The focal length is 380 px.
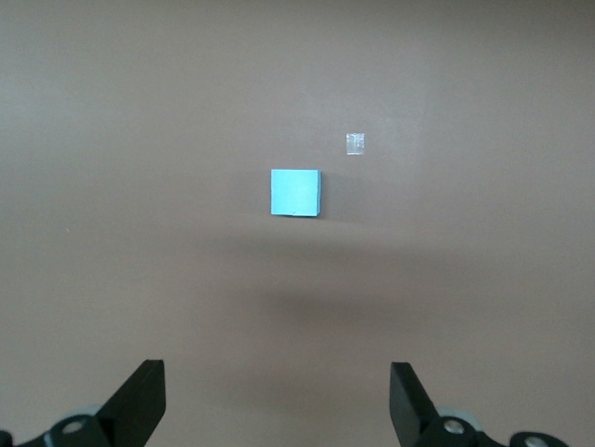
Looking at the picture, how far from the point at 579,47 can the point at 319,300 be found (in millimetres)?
488

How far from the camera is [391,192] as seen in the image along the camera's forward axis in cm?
54.6

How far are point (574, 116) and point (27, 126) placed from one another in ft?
2.626

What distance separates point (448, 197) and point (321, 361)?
313 mm

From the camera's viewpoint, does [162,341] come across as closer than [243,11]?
No

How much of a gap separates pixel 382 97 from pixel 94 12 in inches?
17.27

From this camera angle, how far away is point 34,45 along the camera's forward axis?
58.1 cm

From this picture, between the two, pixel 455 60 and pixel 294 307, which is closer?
pixel 455 60

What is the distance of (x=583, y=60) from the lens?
0.487m

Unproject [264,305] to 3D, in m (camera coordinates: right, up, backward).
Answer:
(-0.050, -0.127, -0.596)

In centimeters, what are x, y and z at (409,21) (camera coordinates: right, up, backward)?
(14.9, 27.1, -50.6)

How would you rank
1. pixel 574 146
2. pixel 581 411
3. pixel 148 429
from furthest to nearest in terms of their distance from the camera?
1. pixel 581 411
2. pixel 574 146
3. pixel 148 429

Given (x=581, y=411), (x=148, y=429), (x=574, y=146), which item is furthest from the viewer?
(x=581, y=411)

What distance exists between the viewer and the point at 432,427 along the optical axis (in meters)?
0.106

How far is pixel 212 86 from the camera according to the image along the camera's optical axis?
0.556 meters

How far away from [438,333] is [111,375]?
53.9cm

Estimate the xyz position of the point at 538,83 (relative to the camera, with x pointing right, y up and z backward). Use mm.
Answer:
(319, 186, -498)

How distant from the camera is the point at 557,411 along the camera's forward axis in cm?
55.1

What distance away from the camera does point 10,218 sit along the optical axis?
2.068ft

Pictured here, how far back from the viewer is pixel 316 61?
0.535m

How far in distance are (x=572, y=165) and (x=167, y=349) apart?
66.3 centimetres

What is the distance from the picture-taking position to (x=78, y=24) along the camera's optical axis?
1.860 feet

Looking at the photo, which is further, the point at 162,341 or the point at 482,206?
the point at 162,341
